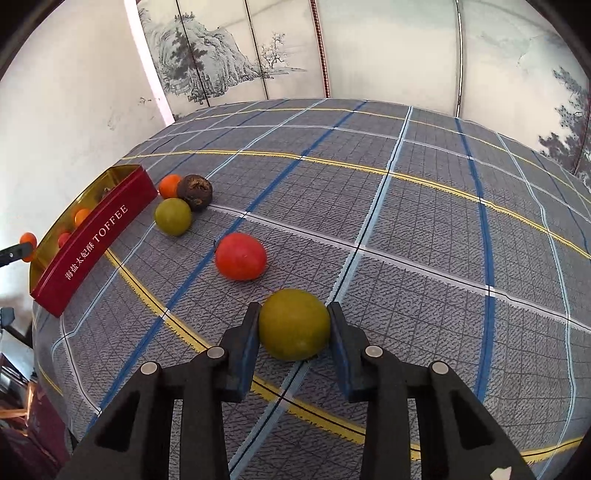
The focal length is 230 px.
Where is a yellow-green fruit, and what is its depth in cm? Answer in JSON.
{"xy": [293, 324], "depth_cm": 9.6}
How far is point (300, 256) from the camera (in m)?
0.160
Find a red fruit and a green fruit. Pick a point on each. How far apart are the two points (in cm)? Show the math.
Red fruit: pixel (241, 256), depth: about 13.8 cm
Green fruit: pixel (173, 216), depth: about 18.0 cm
Gap in the image plane: about 8.2 cm
Depth gap = 18.0 - 13.8 = 4.2 cm
Distance = sqrt(gap in the image plane^2 + depth gap^2) = sqrt(8.2^2 + 4.2^2) = 9.2 cm
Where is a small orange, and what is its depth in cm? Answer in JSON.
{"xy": [169, 186], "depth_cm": 21.0}
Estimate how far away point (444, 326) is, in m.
0.108
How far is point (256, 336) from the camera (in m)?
0.098
